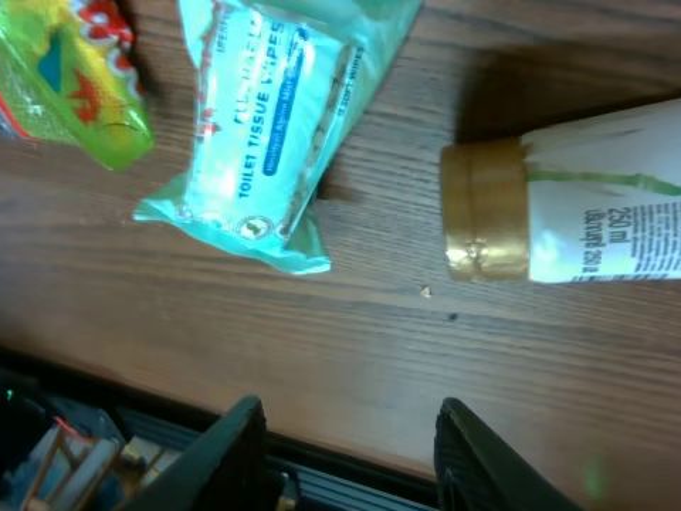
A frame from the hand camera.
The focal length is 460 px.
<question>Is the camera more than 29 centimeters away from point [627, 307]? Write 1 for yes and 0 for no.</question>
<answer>0</answer>
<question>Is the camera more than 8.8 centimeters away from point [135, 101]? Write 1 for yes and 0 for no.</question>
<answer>1</answer>
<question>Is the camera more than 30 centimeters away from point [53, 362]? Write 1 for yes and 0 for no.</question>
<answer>1</answer>
